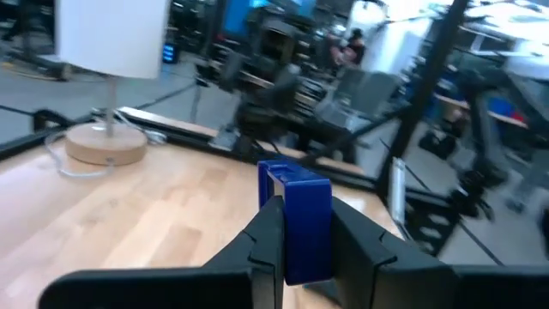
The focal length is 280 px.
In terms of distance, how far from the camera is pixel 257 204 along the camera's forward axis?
522 mm

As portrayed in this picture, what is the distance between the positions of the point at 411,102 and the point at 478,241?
102.26 inches

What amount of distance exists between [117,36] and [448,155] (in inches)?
197.96

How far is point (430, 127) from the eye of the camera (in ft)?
16.143

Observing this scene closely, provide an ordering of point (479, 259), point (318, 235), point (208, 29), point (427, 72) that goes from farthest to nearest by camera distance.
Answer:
1. point (479, 259)
2. point (208, 29)
3. point (427, 72)
4. point (318, 235)

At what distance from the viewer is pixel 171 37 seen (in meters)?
5.348

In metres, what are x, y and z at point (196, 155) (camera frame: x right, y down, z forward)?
(-0.187, -0.004, 0.649)

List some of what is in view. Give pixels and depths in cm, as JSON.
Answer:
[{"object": "blue flat rectangle", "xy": [306, 206], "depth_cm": 9.0}]

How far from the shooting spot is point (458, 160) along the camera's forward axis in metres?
4.307

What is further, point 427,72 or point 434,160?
point 434,160

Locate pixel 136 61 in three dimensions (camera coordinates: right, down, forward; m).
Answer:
(-0.239, -0.164, 0.471)

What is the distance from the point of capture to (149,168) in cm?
54.4

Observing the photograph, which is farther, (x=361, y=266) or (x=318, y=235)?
(x=318, y=235)

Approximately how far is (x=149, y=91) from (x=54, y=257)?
4336mm

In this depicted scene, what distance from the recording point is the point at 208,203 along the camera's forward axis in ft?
1.601

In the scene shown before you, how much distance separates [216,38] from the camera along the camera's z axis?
3.492 ft

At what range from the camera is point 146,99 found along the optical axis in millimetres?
3761

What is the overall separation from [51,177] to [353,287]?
0.531 m
